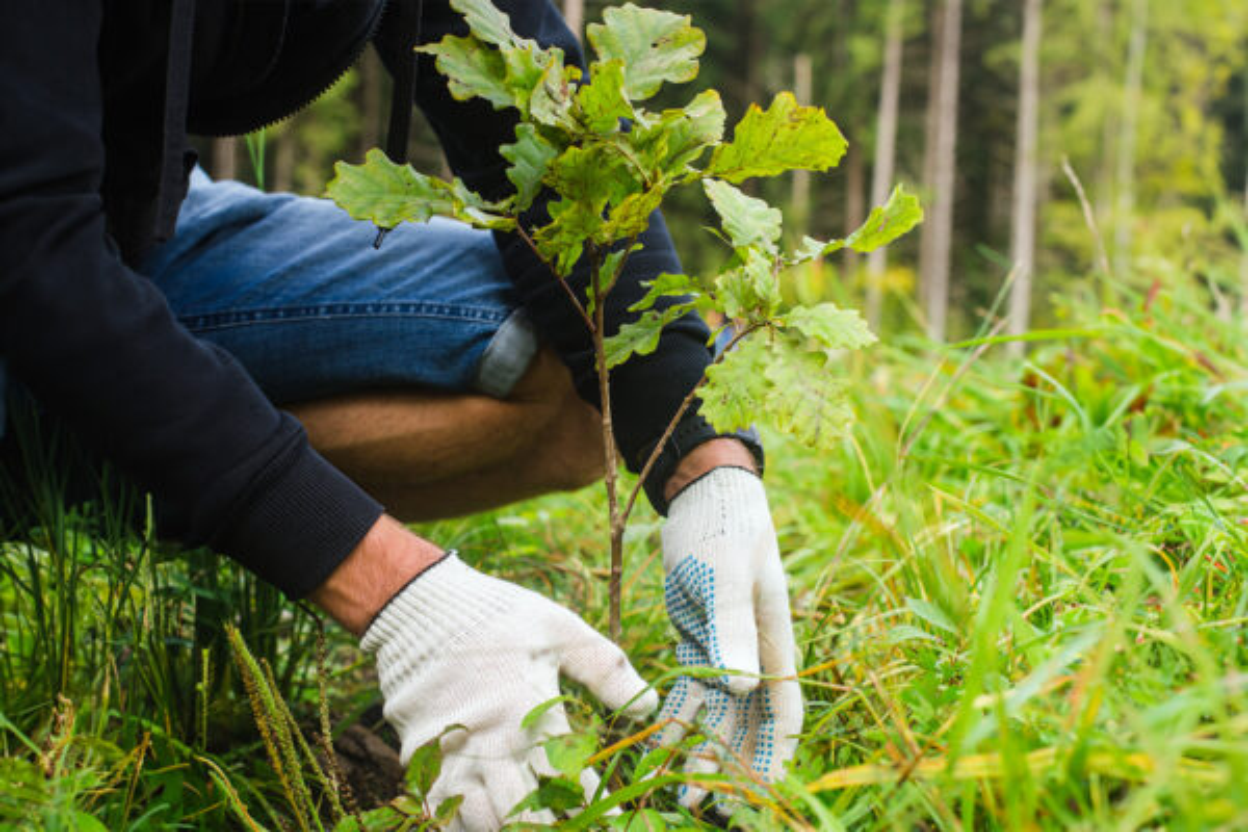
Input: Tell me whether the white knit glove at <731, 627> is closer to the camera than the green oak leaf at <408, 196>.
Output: no
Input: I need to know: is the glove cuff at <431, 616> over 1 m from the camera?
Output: no
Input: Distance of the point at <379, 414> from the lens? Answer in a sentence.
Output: The point at <379, 414> lies at roughly 1.049 m from the camera.
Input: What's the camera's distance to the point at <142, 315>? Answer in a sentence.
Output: The estimated depth of the point at <142, 315> from the camera is 0.757 m.
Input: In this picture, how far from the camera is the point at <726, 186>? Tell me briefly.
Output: The point at <726, 186> is at a depth of 0.732 m.
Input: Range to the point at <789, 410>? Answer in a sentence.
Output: The picture puts the point at <789, 410> at a depth of 0.682 m.
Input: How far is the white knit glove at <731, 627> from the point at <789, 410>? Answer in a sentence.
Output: Taking depth into account, the white knit glove at <731, 627> and the point at <789, 410> are 0.207 m apart.
